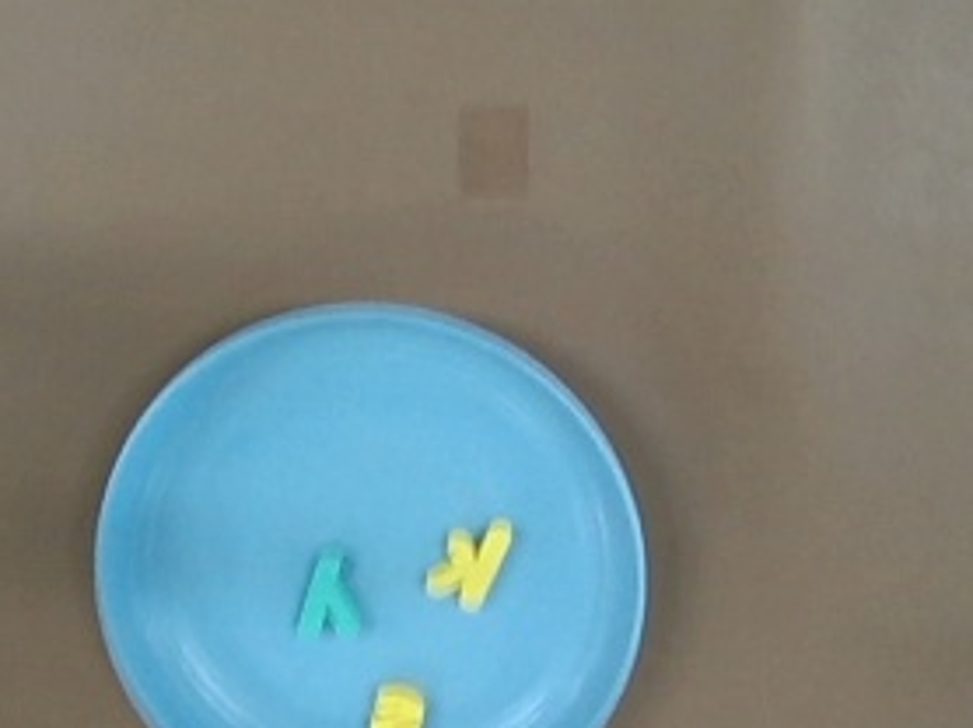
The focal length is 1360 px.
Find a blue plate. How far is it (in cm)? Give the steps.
Position in the image: (348, 435)
Opposite edges: (99, 574), (645, 574)
Apparent size = 645 − 99 = 546 px
Actual size ≈ 19.6 cm
Distance from the camera = focal length × actual size ÷ apparent size = 1360 × 19.6 ÷ 546 = 48.8 cm
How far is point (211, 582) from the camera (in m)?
0.512
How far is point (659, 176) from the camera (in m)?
0.461
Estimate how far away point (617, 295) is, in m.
0.472
